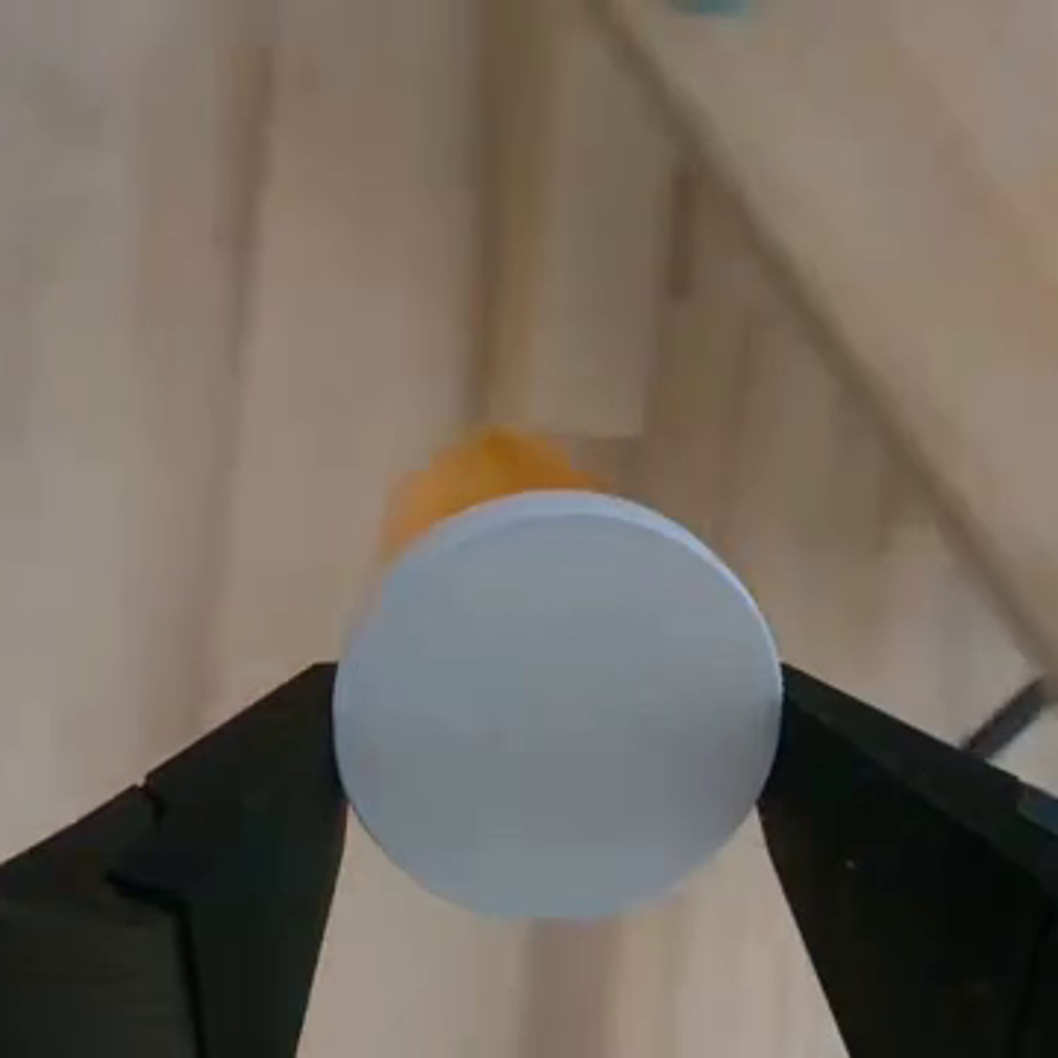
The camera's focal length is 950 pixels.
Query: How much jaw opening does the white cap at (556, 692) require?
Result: Approximately 42 mm.
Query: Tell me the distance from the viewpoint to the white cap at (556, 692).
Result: Approximately 87 mm.
